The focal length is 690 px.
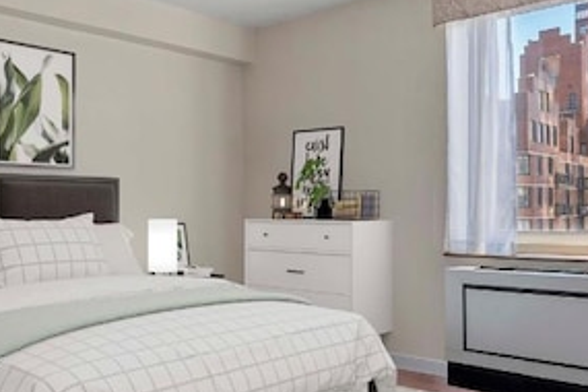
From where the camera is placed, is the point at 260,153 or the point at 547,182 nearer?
the point at 547,182

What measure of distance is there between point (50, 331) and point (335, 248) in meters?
2.25

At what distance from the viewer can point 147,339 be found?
8.08 feet

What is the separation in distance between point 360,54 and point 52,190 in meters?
2.23

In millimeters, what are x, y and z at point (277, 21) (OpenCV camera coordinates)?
(-121, -1336, 5280)

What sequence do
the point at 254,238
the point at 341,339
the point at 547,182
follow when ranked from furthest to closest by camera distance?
the point at 254,238, the point at 547,182, the point at 341,339

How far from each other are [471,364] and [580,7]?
2.15 m

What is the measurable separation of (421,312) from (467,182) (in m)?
0.91

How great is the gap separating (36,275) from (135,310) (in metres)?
1.00

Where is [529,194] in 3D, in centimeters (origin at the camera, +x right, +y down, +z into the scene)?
(141, -1, 405)

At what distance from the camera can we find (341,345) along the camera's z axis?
117 inches

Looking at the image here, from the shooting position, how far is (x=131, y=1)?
4662 millimetres

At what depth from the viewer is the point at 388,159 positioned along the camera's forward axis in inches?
181

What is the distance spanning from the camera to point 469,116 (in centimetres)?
414

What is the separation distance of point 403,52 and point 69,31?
7.16 feet

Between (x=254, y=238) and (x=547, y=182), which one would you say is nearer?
(x=547, y=182)

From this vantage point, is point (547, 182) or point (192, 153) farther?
point (192, 153)

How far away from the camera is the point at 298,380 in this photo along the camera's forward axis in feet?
9.04

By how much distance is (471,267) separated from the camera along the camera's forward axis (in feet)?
13.5

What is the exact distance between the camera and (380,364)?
3.12 metres

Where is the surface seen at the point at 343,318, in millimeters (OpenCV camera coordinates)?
(228, 557, 3097)

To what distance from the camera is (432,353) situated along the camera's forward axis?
14.2ft

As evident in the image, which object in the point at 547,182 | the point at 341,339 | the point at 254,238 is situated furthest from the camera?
the point at 254,238
